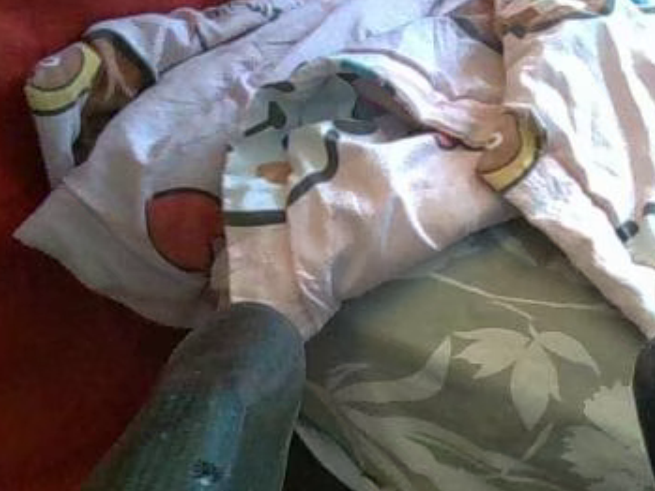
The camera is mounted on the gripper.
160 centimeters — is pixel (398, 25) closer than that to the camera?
Yes.
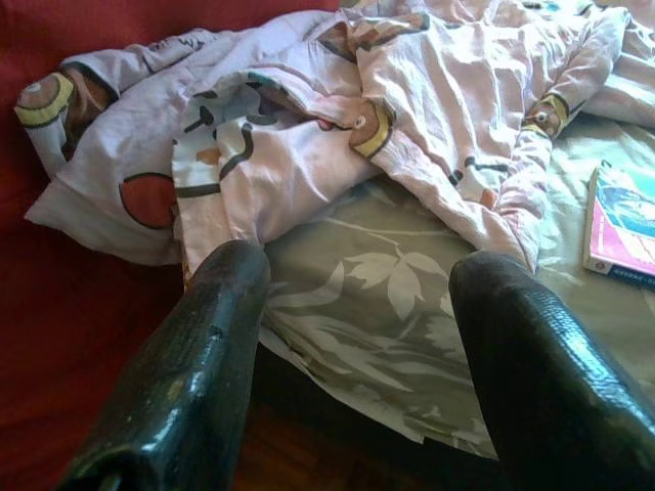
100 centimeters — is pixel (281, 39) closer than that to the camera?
Yes.
